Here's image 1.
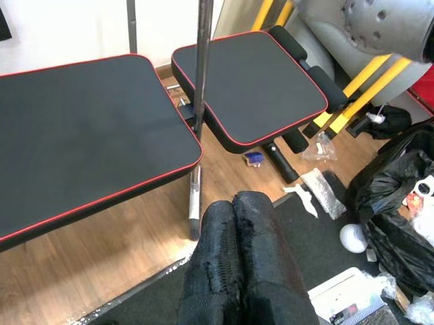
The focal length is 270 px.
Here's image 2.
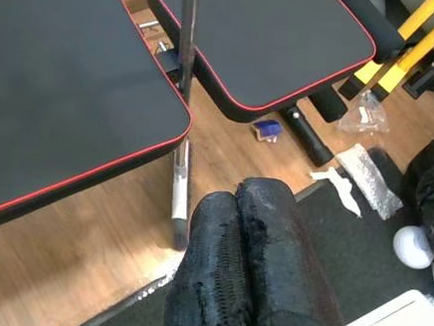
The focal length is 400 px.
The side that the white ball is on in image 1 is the right.
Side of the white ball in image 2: right.
